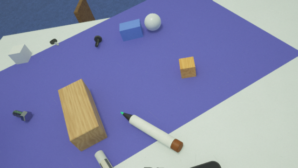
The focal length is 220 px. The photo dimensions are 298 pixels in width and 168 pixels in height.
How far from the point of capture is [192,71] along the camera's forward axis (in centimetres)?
41.6

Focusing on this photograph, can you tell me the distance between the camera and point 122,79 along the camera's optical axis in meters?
0.464

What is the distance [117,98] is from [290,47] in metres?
0.340

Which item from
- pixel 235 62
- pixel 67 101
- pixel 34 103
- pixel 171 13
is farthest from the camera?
pixel 171 13

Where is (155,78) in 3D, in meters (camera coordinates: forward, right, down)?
(0.445, 0.012, -0.011)

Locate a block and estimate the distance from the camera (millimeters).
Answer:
(81, 116), 372 millimeters

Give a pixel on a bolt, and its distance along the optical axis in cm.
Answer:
(23, 115), 43.4 cm

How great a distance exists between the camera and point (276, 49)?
42.5cm

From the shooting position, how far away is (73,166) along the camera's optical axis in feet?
1.188

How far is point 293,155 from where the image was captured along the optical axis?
301 millimetres

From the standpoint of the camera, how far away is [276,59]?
1.346 feet

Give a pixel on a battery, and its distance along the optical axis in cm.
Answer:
(102, 160), 34.3 cm

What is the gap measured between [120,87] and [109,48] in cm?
13.7

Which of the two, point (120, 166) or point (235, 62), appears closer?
point (120, 166)

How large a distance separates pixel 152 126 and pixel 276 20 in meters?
0.352

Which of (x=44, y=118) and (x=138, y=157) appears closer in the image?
(x=138, y=157)

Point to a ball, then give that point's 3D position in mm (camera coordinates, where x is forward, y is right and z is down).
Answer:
[152, 22], at (516, 9, -142)

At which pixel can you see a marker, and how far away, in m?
(154,132), 0.351 m

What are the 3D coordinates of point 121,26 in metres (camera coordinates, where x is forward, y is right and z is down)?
(0.534, -0.065, -0.138)

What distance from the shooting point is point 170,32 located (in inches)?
20.78

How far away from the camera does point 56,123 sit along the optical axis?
428 millimetres

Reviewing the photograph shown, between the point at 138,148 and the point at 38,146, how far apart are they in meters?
0.185
